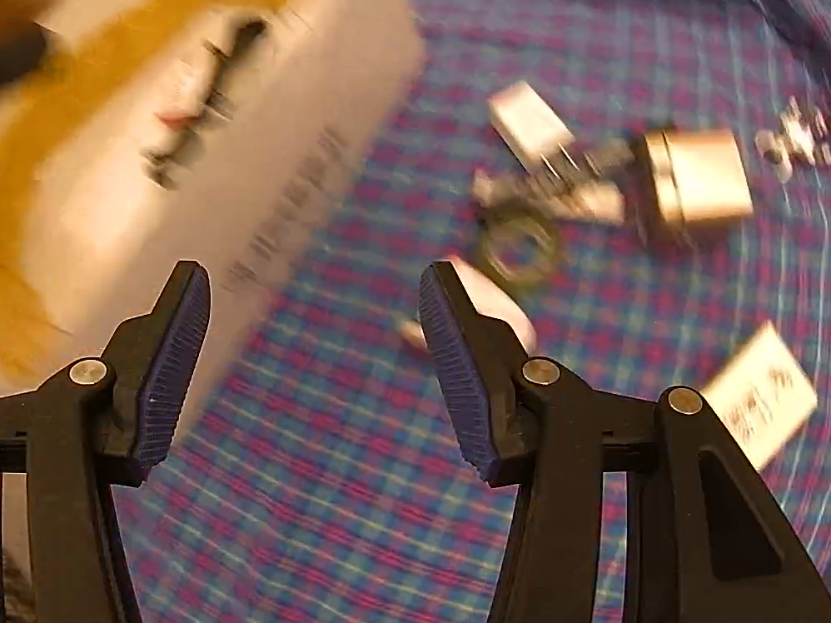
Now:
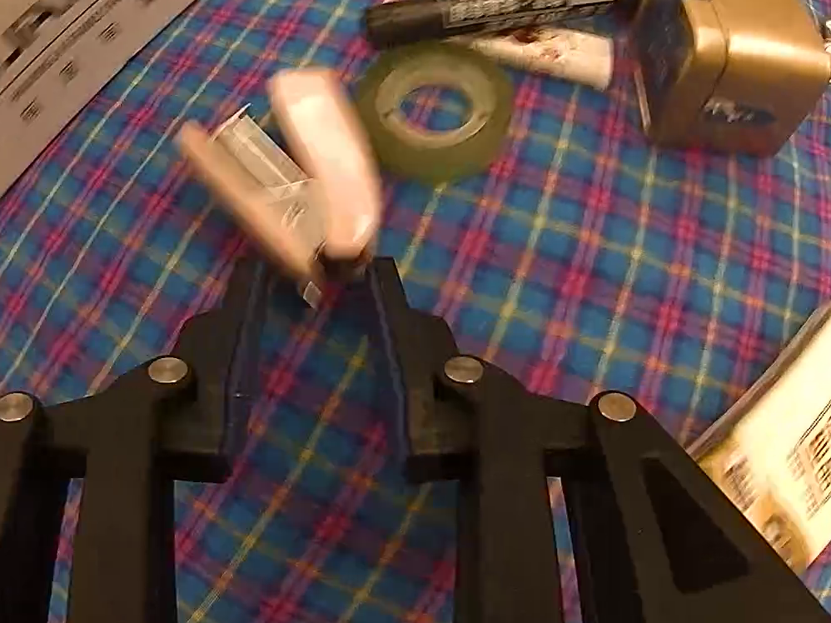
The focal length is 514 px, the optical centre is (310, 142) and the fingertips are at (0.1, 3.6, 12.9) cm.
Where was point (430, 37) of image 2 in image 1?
[512, 206]
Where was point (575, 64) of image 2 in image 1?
[600, 214]
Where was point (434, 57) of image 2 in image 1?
[515, 219]
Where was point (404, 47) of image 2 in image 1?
[497, 215]
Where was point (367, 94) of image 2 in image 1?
[480, 251]
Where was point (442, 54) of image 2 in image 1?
[520, 216]
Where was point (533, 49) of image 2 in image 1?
[574, 207]
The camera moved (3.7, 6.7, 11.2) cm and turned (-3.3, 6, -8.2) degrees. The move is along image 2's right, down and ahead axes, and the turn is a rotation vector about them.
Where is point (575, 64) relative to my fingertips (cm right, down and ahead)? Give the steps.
Same point in image 1: (600, 214)
Lens distortion: too large to triangulate
Estimated depth ≈ 14.8 cm
Right of the camera ≈ 8.5 cm
Down from the camera ≈ -2.5 cm
Offset = (right, down, depth) − fingertips = (8.5, -2.5, 14.8) − (0.1, 3.6, 12.9) = (8.4, -6.1, 1.9) cm
Would closing now pinch that exact spot? no
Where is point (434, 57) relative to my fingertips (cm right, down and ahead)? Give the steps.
Same point in image 1: (515, 219)
Lens distortion: too large to triangulate
Estimated depth ≈ 16.0 cm
Right of the camera ≈ 4.0 cm
Down from the camera ≈ -2.7 cm
Offset = (right, down, depth) − fingertips = (4.0, -2.7, 16.0) − (0.1, 3.6, 12.9) = (3.9, -6.3, 3.1) cm
Would closing now pinch that exact spot? no
